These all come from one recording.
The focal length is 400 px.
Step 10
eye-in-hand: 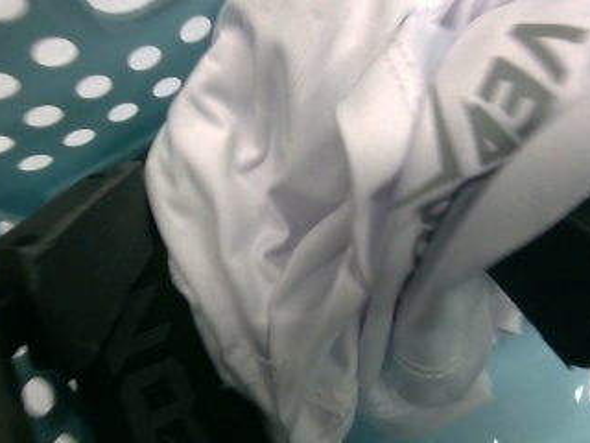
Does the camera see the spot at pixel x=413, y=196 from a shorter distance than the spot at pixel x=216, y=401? Yes
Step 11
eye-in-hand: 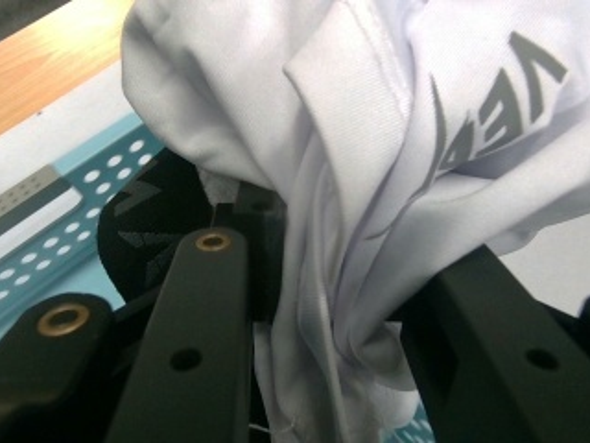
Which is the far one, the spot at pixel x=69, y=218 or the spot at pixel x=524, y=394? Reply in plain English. Given the spot at pixel x=69, y=218 and the spot at pixel x=524, y=394, the farther one from the lens is the spot at pixel x=69, y=218.
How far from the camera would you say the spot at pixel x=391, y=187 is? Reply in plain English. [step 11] The spot at pixel x=391, y=187 is at a depth of 6.8 centimeters.
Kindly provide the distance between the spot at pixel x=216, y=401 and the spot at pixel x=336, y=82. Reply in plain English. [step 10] The segment joining the spot at pixel x=216, y=401 and the spot at pixel x=336, y=82 has a length of 8.8 centimeters.
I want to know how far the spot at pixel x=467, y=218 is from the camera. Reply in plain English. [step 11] Seen from the camera, the spot at pixel x=467, y=218 lies at a depth of 6.9 centimeters.
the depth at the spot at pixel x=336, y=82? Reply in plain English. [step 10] The estimated depth of the spot at pixel x=336, y=82 from the camera is 7.5 centimeters.
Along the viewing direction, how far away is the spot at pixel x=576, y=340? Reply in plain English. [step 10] Measured from the camera, the spot at pixel x=576, y=340 is 6.7 centimeters away.
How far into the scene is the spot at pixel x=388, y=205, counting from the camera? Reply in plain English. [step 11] The spot at pixel x=388, y=205 sits 7.0 centimeters from the camera.
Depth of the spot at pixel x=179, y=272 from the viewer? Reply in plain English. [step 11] The spot at pixel x=179, y=272 appears at a camera distance of 6.9 centimeters.
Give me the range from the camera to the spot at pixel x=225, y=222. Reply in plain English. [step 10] The estimated depth of the spot at pixel x=225, y=222 from the camera is 8.8 centimeters.
